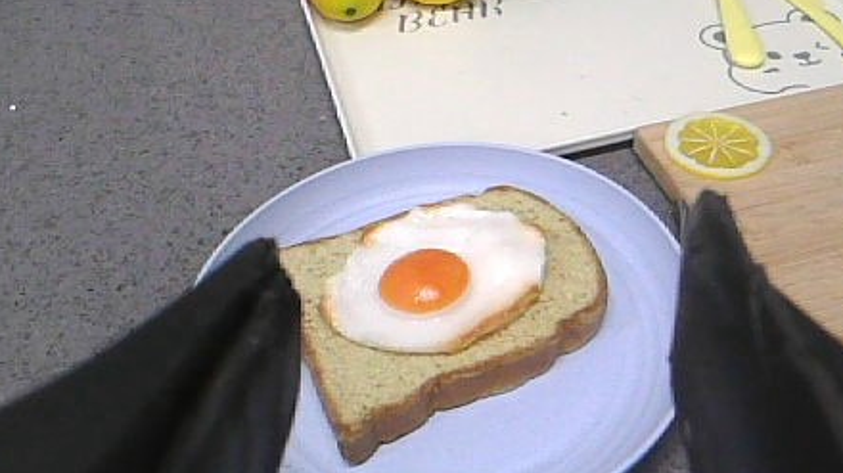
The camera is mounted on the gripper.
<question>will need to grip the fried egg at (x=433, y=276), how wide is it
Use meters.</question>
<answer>0.094 m.</answer>
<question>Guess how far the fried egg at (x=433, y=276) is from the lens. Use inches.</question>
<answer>16.4 in.</answer>
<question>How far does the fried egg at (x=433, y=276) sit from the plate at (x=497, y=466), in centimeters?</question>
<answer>8.3 cm.</answer>
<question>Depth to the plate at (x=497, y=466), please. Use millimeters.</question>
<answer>376 mm.</answer>
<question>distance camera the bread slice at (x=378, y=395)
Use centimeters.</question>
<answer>38.0 cm.</answer>
